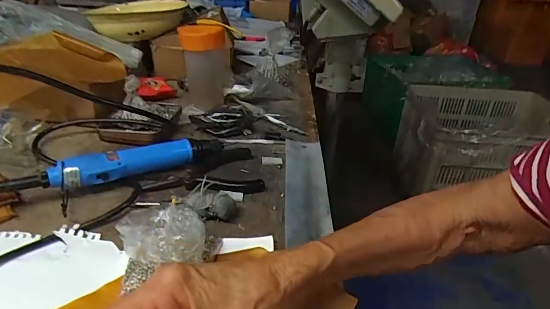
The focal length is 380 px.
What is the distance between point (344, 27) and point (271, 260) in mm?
483

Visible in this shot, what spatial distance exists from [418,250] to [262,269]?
0.490 ft

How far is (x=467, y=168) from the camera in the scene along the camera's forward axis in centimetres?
148.5

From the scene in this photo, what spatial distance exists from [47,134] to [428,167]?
1.363m

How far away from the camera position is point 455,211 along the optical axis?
316 millimetres

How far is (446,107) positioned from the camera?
6.253 feet

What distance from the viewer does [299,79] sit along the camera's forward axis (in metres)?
0.879

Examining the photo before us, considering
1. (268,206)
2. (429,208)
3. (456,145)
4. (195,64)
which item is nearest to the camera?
(429,208)

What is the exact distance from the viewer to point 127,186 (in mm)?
465

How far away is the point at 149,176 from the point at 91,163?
0.068 meters

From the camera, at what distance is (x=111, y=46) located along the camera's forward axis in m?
0.749

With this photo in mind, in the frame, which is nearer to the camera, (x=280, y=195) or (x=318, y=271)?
(x=318, y=271)

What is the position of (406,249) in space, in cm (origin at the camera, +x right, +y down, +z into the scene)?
(10.8, 7.7, 30.8)

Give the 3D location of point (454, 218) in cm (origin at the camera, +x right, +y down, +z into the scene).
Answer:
(15.1, 5.4, 31.6)

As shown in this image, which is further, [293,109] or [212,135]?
[293,109]

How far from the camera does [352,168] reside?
5.810 ft

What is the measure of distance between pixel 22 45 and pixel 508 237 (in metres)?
0.769

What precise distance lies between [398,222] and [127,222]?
0.815 ft

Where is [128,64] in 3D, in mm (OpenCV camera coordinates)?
(-300, -185, 770)

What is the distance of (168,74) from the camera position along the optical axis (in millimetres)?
850

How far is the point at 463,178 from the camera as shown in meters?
1.510

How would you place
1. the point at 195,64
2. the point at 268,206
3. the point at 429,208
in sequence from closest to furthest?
the point at 429,208, the point at 268,206, the point at 195,64

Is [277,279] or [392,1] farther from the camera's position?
[392,1]
